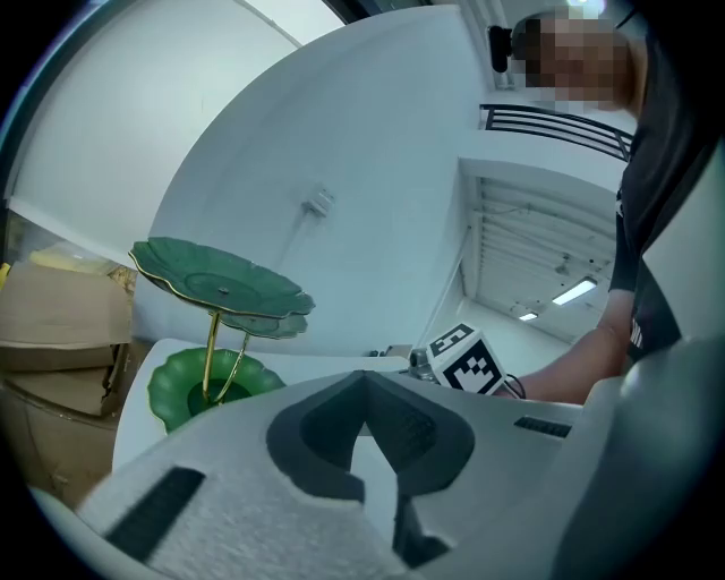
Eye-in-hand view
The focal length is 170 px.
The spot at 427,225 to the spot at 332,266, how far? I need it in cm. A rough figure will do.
81 centimeters
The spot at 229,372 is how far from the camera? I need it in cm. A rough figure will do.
28 centimeters
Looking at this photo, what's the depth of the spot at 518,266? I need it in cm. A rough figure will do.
242 centimeters
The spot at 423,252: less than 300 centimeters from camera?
yes
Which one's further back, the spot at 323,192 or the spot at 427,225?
the spot at 427,225
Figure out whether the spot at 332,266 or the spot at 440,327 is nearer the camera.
the spot at 332,266
